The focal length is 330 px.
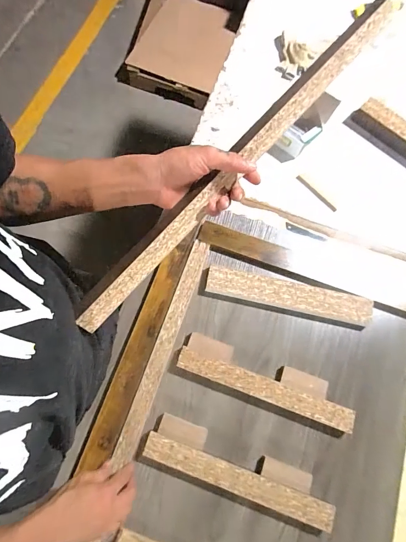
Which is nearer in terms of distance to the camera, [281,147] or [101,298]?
[101,298]

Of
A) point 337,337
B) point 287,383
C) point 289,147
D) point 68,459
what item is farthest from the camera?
point 289,147

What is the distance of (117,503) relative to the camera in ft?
1.520

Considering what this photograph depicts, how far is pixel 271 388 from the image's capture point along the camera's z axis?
579mm

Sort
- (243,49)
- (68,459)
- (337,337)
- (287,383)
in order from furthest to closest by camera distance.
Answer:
(243,49)
(337,337)
(287,383)
(68,459)

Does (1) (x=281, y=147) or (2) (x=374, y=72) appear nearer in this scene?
(1) (x=281, y=147)

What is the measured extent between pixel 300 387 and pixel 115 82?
69.74 inches

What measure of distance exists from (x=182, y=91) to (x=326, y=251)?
53.83 inches

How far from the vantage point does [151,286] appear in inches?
24.65

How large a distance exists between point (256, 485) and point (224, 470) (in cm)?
5.4

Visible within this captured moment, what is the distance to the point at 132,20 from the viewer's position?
1.602 m

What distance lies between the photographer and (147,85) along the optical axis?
1.678 meters

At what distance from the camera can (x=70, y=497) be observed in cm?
42.2

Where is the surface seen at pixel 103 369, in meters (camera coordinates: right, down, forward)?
(-0.172, 0.168, 0.546)

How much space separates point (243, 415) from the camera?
58.2cm

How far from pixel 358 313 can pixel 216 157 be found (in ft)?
1.393

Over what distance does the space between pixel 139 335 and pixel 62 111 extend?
5.652 feet

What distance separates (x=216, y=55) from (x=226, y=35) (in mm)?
106

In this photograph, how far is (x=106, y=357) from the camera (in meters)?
0.556

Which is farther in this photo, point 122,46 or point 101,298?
point 122,46

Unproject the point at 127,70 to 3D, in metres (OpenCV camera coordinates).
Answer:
(-0.390, -1.012, 1.629)

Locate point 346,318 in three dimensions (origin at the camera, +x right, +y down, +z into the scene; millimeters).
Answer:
(260, 88, 627)

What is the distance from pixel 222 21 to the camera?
177.0 cm
